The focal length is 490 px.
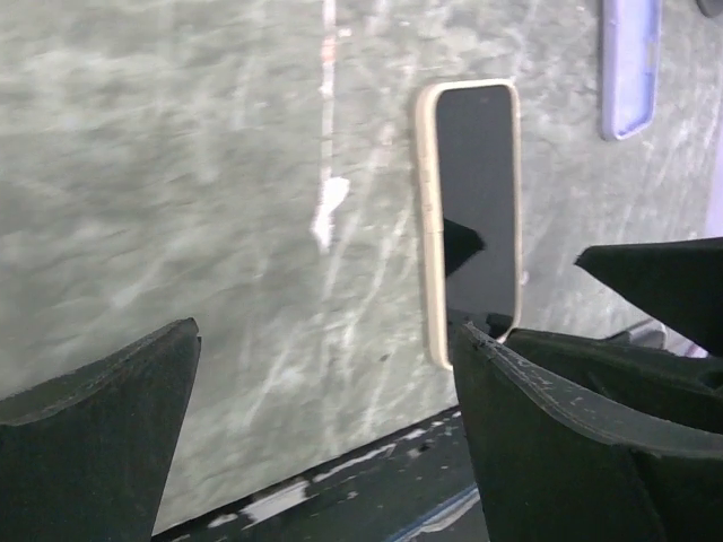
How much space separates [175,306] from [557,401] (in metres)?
0.131

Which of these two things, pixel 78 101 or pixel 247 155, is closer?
pixel 78 101

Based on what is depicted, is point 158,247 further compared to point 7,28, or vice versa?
point 158,247

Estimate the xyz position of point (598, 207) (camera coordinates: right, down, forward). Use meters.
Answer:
(0.188, -0.051, 0.393)

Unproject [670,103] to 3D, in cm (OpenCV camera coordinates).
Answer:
(28.9, -15.7, 46.4)

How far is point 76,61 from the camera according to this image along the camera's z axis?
138 millimetres

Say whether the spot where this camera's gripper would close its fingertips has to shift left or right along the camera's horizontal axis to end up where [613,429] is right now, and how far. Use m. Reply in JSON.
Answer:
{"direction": "right", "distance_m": 0.048}

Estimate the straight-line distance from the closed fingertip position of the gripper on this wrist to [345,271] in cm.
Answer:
7.6

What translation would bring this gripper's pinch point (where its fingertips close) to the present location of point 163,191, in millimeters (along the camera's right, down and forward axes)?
(-55, -45, 12)

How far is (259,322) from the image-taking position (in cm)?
19.5

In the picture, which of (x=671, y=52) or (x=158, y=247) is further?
(x=671, y=52)

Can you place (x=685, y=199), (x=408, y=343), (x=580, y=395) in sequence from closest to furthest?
1. (x=580, y=395)
2. (x=408, y=343)
3. (x=685, y=199)

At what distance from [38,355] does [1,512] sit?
0.094 metres

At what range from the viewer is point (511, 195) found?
30.4cm

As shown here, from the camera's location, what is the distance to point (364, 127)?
0.710 feet

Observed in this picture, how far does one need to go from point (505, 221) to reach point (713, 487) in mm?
264

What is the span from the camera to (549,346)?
7.89 inches

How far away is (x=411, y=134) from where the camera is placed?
0.237 m

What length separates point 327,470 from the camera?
235 millimetres

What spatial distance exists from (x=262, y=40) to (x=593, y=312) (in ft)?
1.180

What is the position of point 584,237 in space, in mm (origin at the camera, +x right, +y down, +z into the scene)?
(173, -26, 385)

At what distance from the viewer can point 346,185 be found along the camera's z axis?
0.215 m

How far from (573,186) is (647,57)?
0.139 m

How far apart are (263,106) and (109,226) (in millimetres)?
71

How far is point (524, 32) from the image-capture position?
0.942ft

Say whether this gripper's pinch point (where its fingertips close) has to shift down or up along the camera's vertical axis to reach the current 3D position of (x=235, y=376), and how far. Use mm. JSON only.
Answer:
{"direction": "down", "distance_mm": 24}

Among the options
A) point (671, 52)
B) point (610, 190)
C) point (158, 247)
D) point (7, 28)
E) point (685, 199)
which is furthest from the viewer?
point (685, 199)
